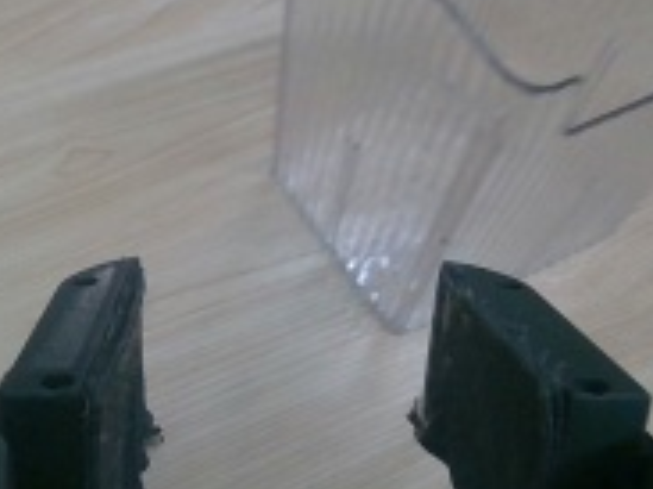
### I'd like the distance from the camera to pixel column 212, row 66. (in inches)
around 11.7 inches

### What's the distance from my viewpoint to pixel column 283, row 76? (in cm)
around 23.5 centimeters

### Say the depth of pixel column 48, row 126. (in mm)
around 266 millimeters

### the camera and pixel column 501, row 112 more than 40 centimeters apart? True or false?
false

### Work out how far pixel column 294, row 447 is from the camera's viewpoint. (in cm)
around 21.3 centimeters

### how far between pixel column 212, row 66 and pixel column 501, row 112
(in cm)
around 16.1 centimeters

